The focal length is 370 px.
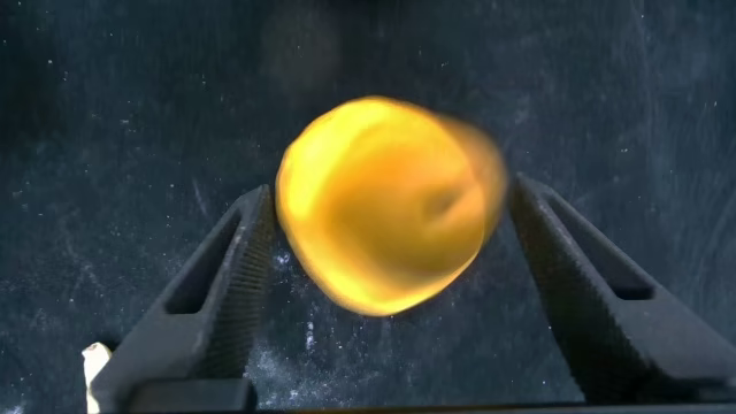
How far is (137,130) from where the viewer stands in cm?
12.4

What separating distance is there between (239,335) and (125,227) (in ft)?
0.21

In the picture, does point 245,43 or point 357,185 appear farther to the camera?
point 245,43

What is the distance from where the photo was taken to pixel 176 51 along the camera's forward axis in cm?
12.6

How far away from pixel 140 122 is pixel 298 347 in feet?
0.34

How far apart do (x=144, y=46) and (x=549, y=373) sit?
0.26 metres

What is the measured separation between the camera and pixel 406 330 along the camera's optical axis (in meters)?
0.17

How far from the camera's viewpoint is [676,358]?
0.226 feet

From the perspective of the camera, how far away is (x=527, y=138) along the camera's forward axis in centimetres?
19.0

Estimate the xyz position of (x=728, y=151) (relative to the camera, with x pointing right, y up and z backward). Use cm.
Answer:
(26.1, 3.9, -26.1)

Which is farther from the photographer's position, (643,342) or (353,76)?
(353,76)

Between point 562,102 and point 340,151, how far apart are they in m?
0.15

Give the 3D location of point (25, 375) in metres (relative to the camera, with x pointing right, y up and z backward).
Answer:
(-0.108, -0.055, -0.119)

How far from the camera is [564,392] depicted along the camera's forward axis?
0.735ft

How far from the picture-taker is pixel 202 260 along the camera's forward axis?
93mm

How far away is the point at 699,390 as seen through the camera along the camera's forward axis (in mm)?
64

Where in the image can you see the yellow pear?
[385, 201]

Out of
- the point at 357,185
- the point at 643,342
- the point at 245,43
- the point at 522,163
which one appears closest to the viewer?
the point at 643,342
